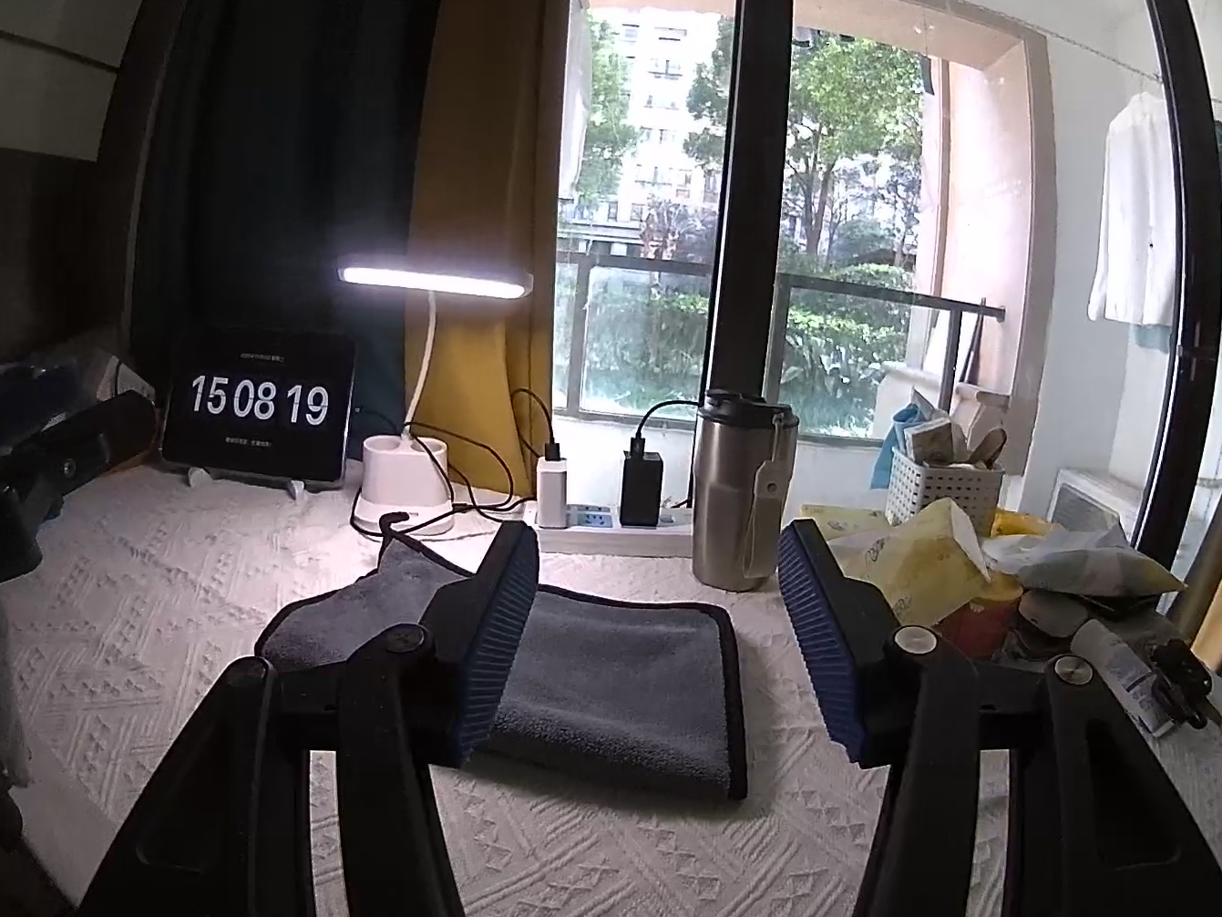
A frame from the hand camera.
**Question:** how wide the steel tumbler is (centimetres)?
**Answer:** 7.7cm.

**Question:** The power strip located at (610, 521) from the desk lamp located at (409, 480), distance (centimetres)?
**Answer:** 21.1cm.

